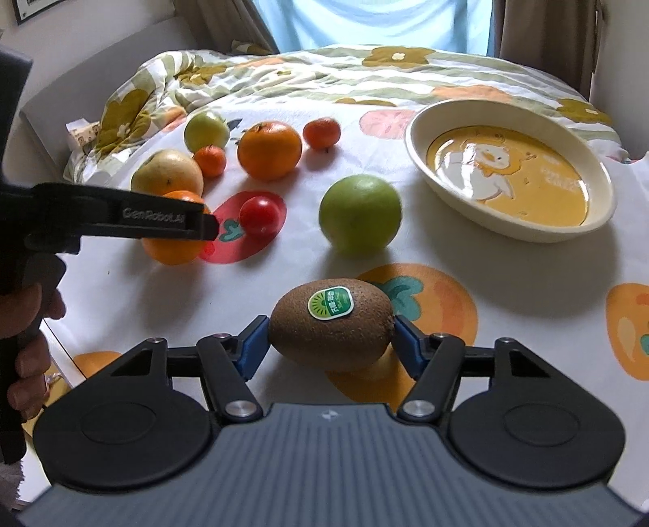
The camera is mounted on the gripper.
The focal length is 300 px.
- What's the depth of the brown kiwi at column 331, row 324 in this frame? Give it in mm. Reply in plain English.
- The distance between the lens and the brown kiwi at column 331, row 324 is 118 millimetres.
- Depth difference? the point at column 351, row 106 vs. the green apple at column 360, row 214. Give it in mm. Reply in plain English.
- Behind the green apple at column 360, row 214, at a greater camera distance, sits the point at column 351, row 106, by 185 millimetres.
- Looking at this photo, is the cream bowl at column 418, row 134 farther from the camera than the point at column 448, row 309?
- yep
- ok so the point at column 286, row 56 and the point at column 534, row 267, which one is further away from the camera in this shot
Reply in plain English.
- Of the point at column 286, row 56 and the point at column 534, row 267, the more distant from the viewpoint is the point at column 286, row 56.
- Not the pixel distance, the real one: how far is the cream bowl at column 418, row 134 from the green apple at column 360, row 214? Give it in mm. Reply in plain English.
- In the real scene, the cream bowl at column 418, row 134 and the green apple at column 360, row 214 are separated by 128 millimetres, point to point.
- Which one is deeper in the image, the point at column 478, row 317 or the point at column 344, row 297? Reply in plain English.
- Comparing the point at column 344, row 297 with the point at column 478, row 317, the object at greater depth is the point at column 478, row 317.
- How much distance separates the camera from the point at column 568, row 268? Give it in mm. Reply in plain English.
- Seen from the camera, the point at column 568, row 268 lies at a depth of 168 millimetres.
